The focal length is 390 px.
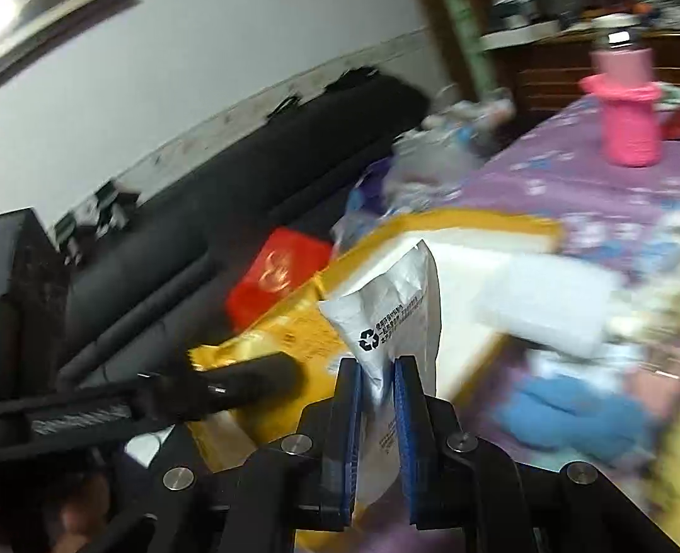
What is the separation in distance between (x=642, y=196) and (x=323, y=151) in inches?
42.53

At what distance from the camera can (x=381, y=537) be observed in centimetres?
18.9

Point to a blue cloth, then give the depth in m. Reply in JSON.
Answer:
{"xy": [565, 411], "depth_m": 0.181}

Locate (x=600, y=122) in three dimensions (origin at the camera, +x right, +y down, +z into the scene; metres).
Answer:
(0.412, -0.247, 0.481)

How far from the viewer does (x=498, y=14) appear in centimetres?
110.4

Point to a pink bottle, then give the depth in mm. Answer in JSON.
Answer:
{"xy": [628, 114], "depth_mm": 342}

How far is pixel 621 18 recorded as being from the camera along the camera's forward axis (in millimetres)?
293

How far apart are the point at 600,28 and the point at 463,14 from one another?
49.89 inches

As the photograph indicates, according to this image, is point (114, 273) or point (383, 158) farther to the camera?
point (383, 158)

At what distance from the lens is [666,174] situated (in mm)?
319

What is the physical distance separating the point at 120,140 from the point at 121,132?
2.6 cm

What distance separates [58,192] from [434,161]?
1.225 metres

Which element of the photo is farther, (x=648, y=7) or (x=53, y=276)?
(x=648, y=7)

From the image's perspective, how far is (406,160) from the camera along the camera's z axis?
3.577ft

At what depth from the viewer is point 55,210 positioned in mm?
1032

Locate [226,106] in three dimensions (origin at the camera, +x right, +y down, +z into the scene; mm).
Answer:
(-422, -610, 1270)

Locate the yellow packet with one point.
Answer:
(300, 334)

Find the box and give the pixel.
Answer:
[464,218]

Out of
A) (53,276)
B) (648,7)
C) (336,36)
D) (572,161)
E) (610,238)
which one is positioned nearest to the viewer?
(53,276)

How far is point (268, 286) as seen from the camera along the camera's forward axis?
1.028 m

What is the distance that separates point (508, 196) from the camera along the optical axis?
41.9cm
